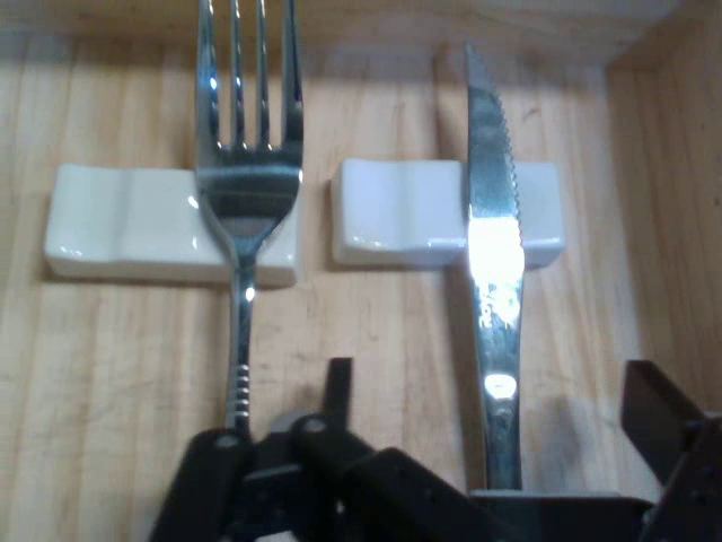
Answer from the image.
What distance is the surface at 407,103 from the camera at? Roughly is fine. 251mm
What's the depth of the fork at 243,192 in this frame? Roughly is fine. 206mm
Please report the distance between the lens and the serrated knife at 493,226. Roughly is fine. 221mm
